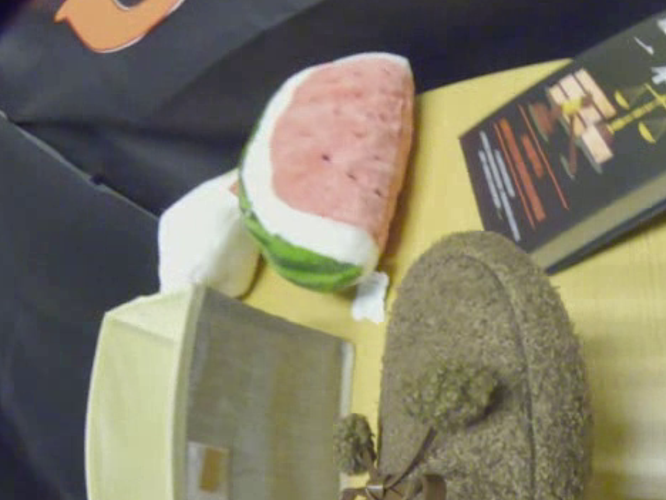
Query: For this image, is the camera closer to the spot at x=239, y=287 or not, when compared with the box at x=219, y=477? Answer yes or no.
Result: No
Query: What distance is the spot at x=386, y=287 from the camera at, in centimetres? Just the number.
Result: 40.6
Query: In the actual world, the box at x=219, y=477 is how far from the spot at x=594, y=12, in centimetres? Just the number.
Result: 65.3
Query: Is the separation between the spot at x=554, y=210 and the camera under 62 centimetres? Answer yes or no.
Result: Yes
